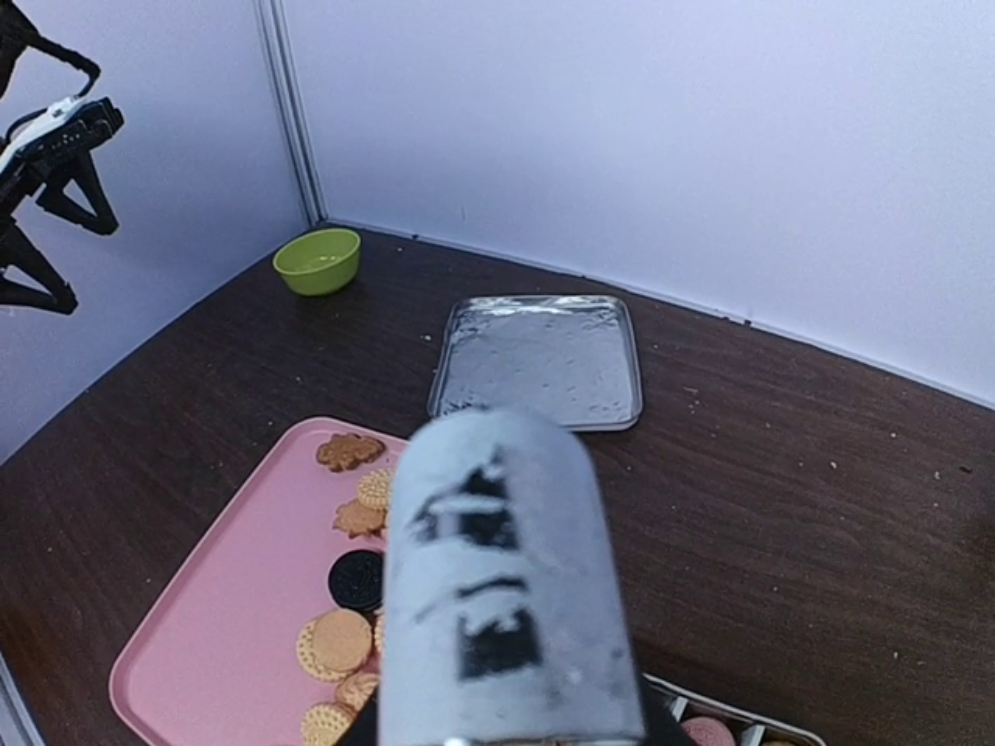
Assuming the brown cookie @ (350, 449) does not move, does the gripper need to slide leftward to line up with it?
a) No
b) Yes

b) Yes

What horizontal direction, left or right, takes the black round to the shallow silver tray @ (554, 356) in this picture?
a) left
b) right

b) right

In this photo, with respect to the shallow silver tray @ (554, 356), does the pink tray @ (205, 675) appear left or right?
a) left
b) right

a) left

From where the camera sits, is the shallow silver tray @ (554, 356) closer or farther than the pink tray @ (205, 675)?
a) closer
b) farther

b) farther

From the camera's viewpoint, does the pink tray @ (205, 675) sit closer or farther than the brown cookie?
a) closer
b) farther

a) closer

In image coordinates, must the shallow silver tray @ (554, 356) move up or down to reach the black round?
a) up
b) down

b) down

